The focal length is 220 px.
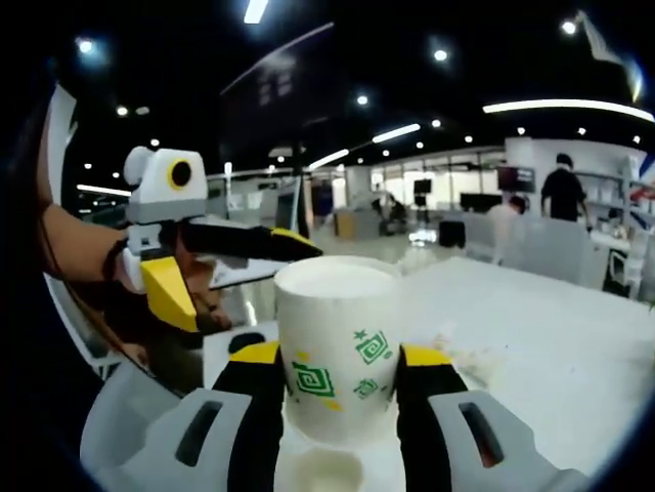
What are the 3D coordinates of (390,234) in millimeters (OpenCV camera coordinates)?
(1404, -405, 5713)

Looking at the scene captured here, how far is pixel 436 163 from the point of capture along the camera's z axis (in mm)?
5072

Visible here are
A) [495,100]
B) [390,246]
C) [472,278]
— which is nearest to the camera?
[472,278]

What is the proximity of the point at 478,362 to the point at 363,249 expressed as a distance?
436.0 centimetres

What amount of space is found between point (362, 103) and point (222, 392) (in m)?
3.343

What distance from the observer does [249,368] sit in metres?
0.075

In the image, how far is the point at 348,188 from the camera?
580.1cm

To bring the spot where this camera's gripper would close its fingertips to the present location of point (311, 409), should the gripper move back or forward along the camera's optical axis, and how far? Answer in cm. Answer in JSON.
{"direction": "back", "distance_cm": 5.0}

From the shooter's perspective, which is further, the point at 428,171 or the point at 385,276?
the point at 428,171

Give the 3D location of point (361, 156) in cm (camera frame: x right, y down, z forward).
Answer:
(65.5, -258.4, 562.7)

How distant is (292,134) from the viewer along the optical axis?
54.3 cm

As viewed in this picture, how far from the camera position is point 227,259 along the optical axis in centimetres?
20.3

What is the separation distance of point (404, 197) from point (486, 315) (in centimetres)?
549.8

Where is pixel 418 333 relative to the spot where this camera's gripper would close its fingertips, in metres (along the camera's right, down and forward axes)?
(0.186, 0.153, 0.355)

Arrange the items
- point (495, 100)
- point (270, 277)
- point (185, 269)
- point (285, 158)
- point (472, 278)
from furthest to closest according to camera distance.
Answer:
point (285, 158) > point (495, 100) > point (472, 278) > point (270, 277) > point (185, 269)

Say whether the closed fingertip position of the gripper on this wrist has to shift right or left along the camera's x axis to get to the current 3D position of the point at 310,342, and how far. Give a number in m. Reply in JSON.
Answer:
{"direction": "left", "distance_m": 0.021}

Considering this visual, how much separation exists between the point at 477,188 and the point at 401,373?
19.294ft

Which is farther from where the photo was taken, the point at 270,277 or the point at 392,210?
the point at 392,210

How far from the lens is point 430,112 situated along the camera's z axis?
10.563 feet

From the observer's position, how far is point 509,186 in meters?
2.031

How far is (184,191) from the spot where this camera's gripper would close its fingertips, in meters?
0.181

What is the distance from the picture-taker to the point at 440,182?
516.0 cm

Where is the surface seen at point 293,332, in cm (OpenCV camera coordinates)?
(-1.7, 3.2, 7.7)

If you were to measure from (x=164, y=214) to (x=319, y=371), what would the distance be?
0.169 metres

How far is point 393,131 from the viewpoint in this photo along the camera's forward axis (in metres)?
4.068

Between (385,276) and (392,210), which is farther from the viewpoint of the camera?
(392,210)

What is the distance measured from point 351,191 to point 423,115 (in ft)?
9.860
